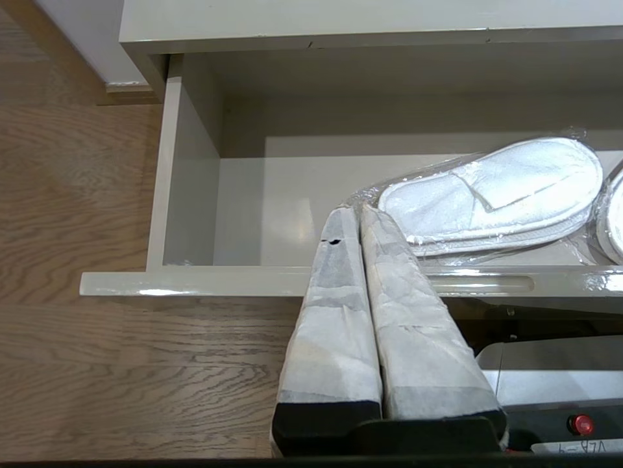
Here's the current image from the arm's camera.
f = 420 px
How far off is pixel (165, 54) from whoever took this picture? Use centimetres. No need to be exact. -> 43 cm, roughly.
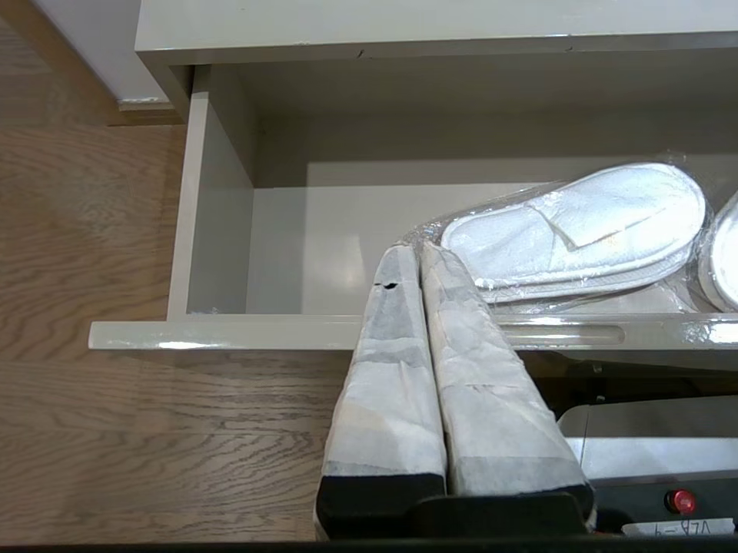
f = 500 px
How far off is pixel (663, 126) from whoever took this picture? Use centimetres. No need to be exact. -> 57 cm, roughly.
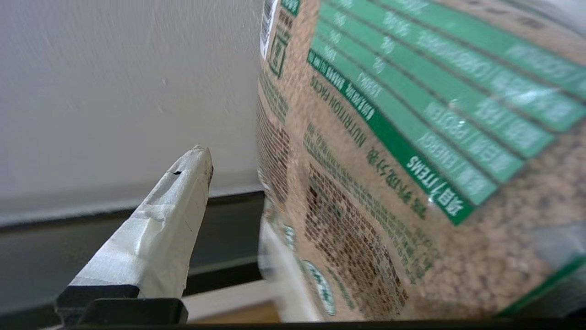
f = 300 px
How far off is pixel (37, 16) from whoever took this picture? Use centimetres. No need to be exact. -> 24 cm, roughly.
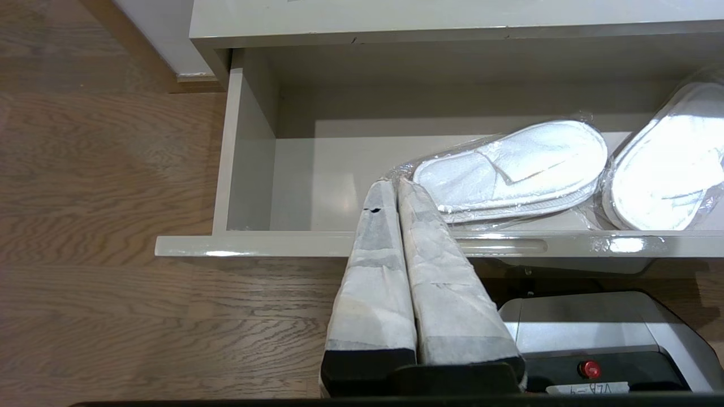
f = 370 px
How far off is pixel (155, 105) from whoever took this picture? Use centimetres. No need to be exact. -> 107 cm, roughly.
